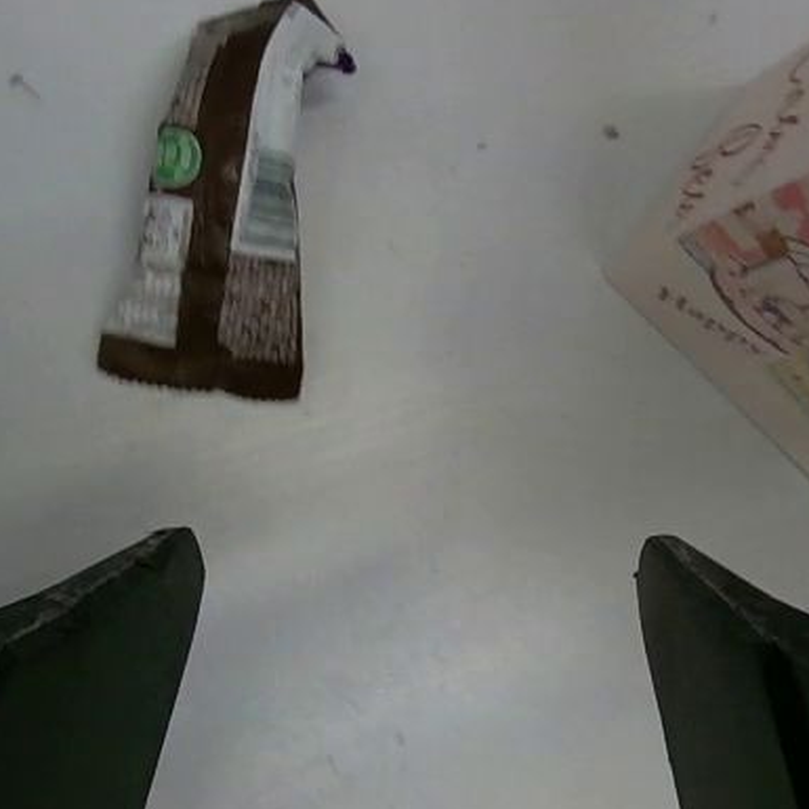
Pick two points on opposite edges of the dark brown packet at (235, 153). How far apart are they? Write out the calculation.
True size ~ 12.1 cm
Opposite edges: (195, 390), (261, 3)
Apparent size = sqrt((261 - 195)**2 + (390 - 3)**2) = 393 px
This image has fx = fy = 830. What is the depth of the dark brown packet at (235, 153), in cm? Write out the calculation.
Depth = focal length * true size / apparent size = 830 * 12.1 / 393 = 25.6 cm
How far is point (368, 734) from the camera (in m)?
0.278
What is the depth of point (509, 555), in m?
0.298
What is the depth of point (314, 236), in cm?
27.8
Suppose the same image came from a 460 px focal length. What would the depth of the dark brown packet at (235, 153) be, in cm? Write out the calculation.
Depth = focal length * true size / apparent size = 460 * 12.1 / 393 = 14.2 cm
